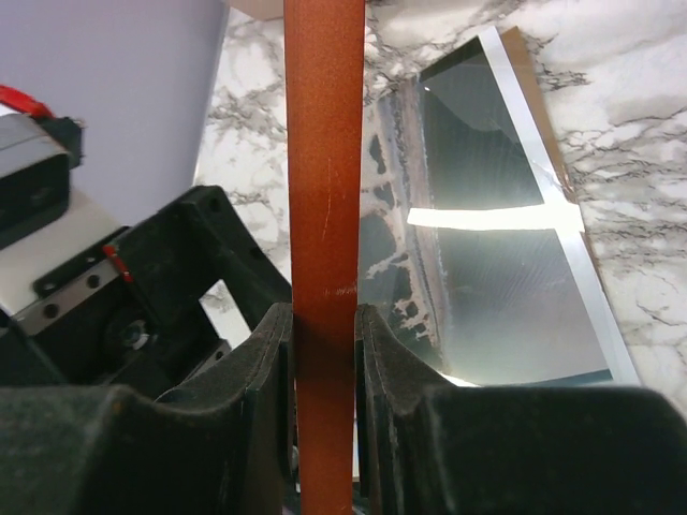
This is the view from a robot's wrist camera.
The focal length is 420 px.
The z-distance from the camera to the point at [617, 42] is 350 mm.
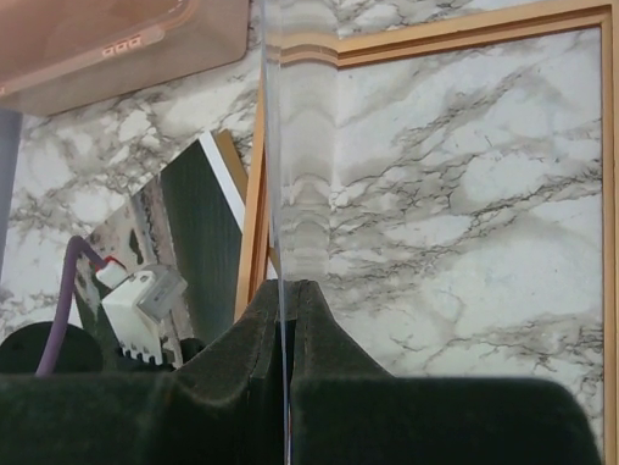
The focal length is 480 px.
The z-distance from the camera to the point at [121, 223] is 609 mm.
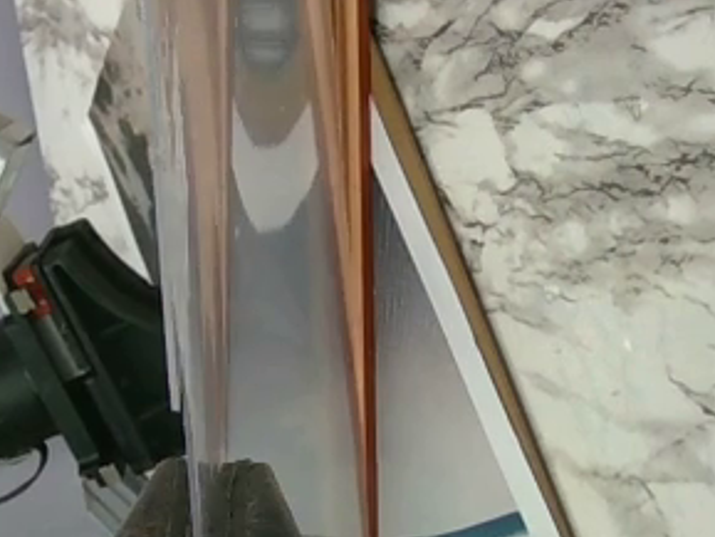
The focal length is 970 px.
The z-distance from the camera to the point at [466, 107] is 341 mm.
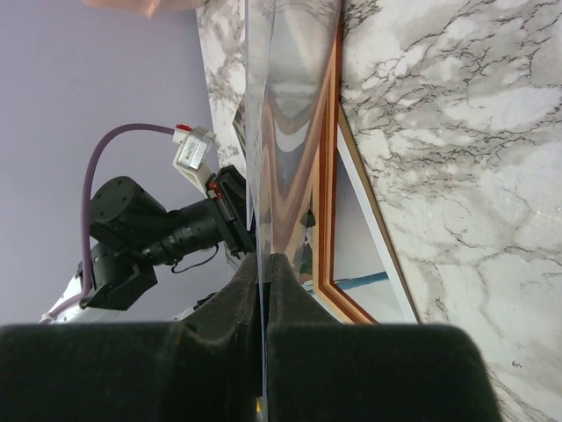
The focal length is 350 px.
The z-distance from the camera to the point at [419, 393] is 30 mm.
